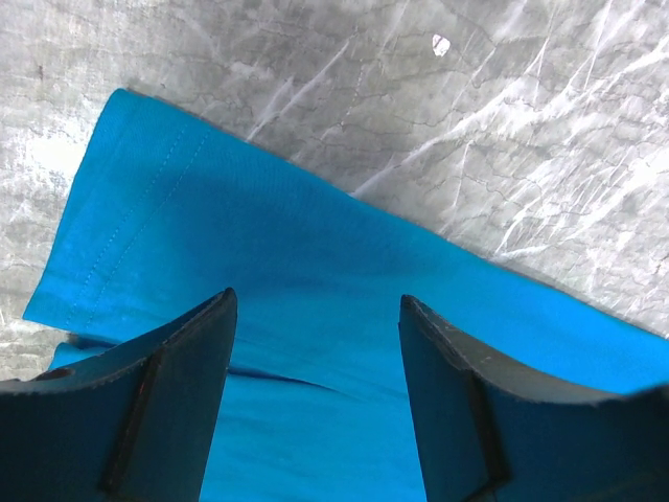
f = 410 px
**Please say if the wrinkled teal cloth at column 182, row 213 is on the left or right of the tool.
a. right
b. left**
b

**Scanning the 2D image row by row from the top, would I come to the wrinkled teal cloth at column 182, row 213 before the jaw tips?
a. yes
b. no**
a

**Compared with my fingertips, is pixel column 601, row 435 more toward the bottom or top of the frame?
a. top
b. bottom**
b

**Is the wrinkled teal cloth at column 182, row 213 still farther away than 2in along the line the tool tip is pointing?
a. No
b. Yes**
a

